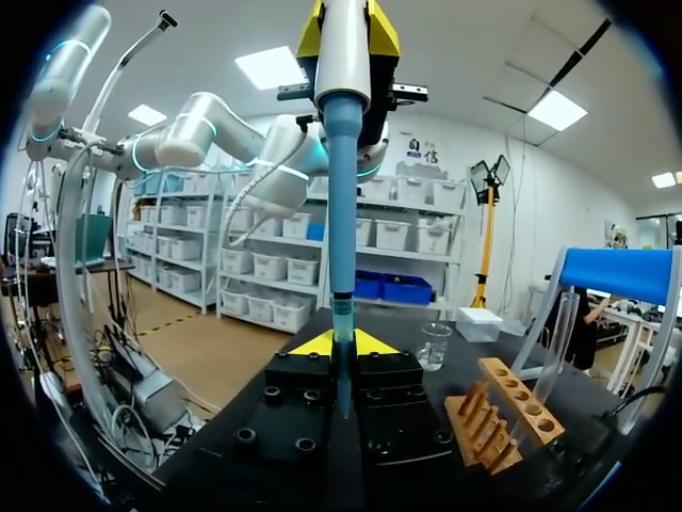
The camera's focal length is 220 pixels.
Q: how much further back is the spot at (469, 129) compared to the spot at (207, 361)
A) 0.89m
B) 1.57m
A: A)
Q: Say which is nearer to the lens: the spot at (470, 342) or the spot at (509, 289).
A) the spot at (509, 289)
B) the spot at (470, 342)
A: B)
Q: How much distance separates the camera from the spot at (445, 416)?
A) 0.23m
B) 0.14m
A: A)
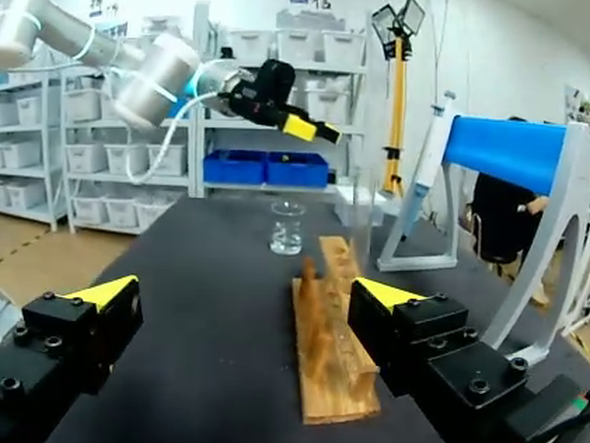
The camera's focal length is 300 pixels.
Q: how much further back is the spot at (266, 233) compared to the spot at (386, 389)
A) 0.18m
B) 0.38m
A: B)
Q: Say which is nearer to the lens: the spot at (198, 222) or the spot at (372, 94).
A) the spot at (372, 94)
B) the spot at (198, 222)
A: B)
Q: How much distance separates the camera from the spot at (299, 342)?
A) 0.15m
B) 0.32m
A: B)
